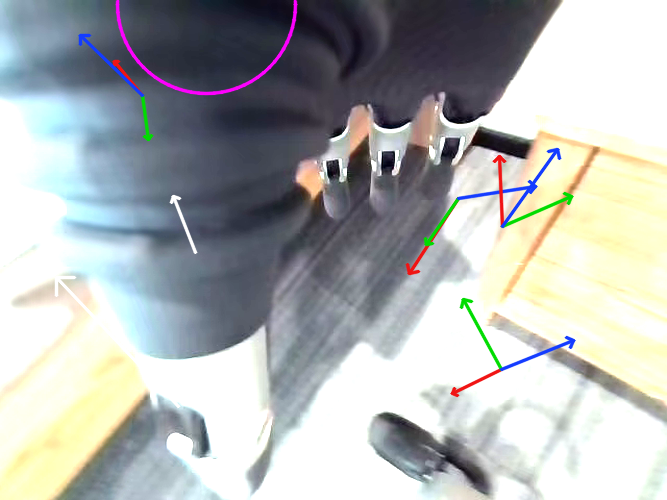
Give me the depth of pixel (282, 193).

0.066 m

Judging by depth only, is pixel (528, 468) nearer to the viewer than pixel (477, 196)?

yep

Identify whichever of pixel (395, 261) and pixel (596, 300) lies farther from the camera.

pixel (395, 261)

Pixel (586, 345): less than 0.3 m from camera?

nope

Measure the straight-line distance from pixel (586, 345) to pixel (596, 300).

0.127 m

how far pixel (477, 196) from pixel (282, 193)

0.816 m

